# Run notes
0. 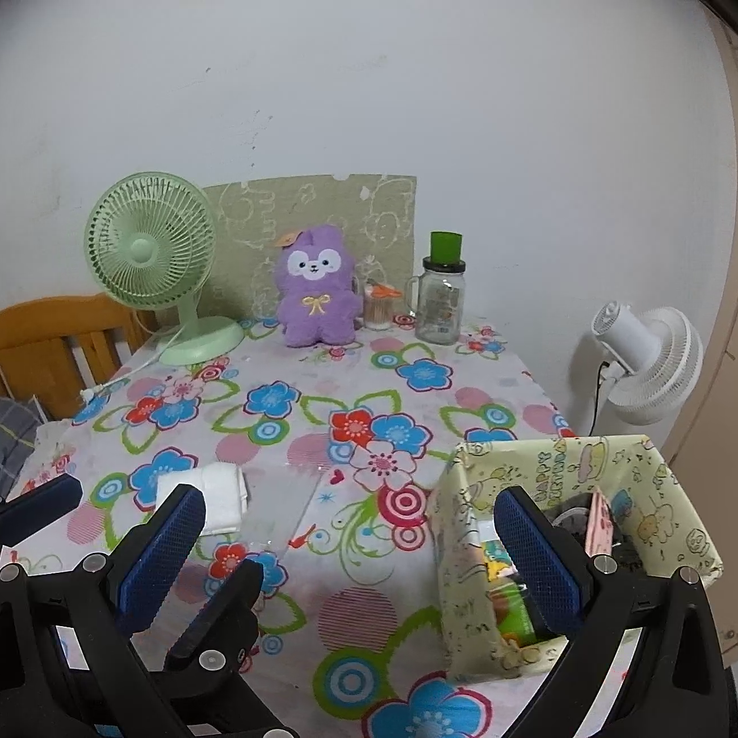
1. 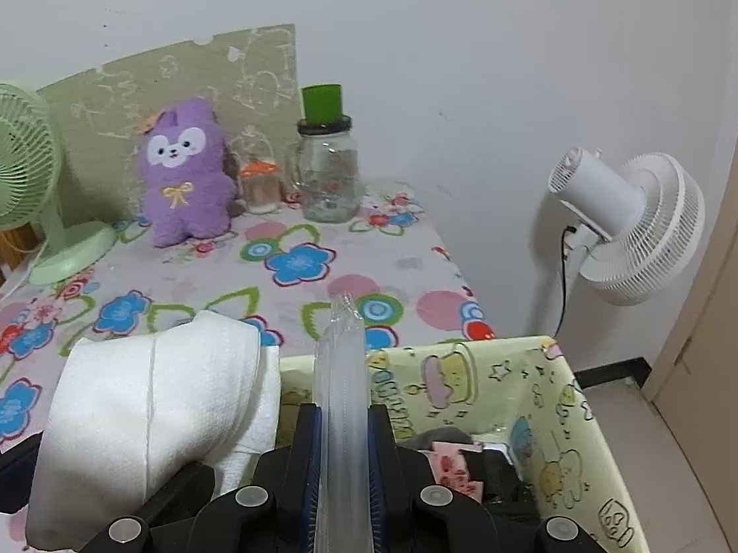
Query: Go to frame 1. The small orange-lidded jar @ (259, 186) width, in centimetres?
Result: about 6.2 cm
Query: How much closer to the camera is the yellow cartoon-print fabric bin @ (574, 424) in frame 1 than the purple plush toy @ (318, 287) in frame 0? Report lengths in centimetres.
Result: 38.0 cm
